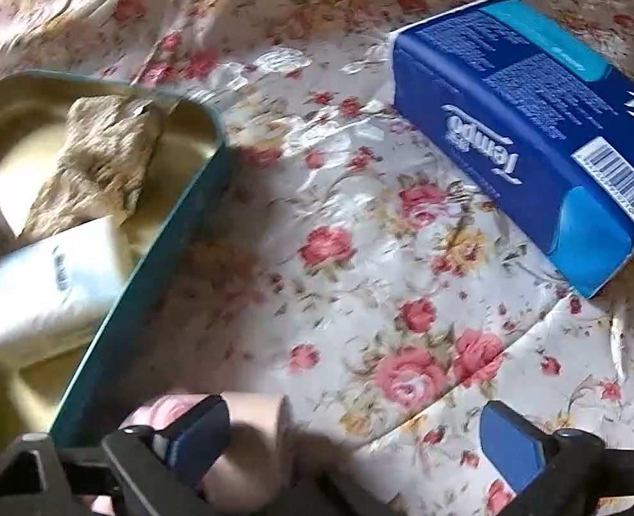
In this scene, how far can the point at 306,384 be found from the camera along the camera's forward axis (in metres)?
0.19

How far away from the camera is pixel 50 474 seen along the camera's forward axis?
0.215 ft

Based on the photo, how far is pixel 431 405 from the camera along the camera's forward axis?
0.595ft

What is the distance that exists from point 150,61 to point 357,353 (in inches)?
9.22

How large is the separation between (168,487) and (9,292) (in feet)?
0.50

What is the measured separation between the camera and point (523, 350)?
18.5 centimetres

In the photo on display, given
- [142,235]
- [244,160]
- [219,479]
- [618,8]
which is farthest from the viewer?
[618,8]

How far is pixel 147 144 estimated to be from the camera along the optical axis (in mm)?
230

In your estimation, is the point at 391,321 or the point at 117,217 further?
the point at 117,217

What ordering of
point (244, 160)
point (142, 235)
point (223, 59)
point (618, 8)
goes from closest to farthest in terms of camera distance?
point (142, 235) < point (244, 160) < point (223, 59) < point (618, 8)

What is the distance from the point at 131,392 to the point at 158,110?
143 millimetres

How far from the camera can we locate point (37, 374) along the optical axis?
181 millimetres

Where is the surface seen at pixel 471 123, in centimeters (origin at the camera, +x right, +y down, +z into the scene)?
(6.8, -6.1, 20.1)

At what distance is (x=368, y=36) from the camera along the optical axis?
0.965 ft

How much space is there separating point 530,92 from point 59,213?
8.82 inches

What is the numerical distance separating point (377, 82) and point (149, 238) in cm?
15.5

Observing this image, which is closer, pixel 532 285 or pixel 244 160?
pixel 532 285

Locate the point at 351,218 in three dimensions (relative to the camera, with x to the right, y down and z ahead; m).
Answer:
(0.016, -0.018, 0.223)

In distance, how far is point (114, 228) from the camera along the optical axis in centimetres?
19.7

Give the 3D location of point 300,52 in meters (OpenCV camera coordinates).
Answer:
(-0.013, -0.132, 0.287)

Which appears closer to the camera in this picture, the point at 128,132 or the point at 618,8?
the point at 128,132

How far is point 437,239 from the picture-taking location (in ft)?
0.70

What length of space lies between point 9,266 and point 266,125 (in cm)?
15.2
